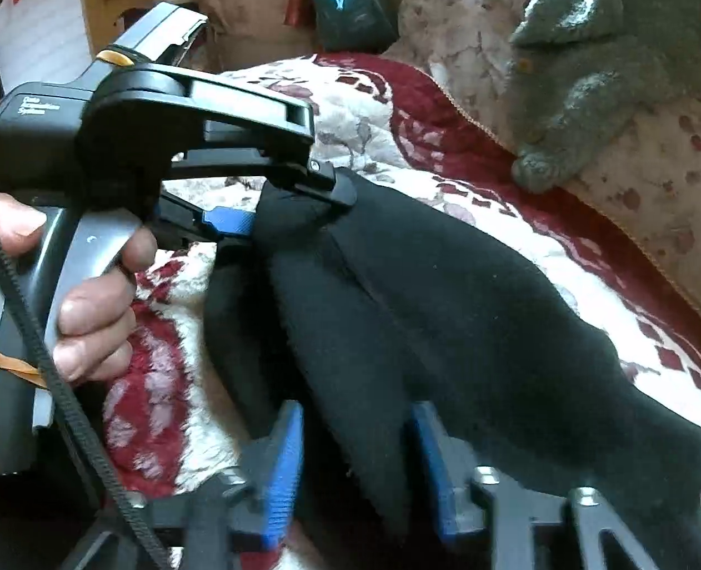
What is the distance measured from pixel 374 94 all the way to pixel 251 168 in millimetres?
372

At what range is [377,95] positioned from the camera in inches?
16.94

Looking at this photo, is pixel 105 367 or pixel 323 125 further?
pixel 323 125

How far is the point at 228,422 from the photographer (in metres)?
0.142

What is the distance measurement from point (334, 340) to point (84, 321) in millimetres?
96

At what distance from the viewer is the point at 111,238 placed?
105 mm

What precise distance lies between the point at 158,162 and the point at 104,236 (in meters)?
0.034

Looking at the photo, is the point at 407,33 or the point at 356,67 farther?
the point at 407,33

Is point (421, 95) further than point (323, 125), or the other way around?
point (421, 95)

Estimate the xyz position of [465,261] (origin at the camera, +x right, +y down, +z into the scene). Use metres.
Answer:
(0.054, -0.012, 0.154)

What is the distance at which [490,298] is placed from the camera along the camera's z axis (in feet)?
0.464

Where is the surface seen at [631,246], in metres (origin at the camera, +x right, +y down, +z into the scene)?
(0.298, -0.051, 0.272)

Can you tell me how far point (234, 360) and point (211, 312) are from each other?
0.036m

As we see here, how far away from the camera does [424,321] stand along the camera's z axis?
139 millimetres

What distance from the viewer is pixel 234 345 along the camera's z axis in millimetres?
156

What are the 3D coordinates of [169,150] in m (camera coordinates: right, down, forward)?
(-0.064, -0.049, 0.103)

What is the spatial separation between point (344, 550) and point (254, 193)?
1.133 feet

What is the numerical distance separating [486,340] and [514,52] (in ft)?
1.573

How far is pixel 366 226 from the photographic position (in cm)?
17.1

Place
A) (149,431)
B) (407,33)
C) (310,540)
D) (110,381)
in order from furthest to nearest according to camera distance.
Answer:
(407,33), (110,381), (149,431), (310,540)

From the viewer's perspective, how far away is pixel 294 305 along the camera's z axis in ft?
0.462

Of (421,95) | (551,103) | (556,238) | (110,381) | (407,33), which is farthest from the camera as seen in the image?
(407,33)

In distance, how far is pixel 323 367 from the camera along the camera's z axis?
122mm
